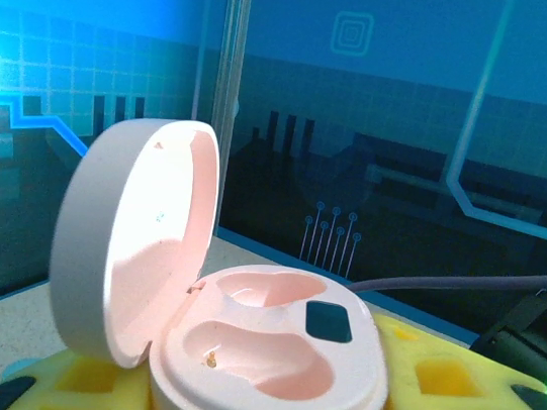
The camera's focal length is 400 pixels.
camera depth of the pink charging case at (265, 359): 7 cm
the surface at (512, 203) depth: 66 cm
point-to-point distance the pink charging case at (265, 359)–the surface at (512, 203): 72 cm
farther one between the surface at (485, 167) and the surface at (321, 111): The surface at (321, 111)
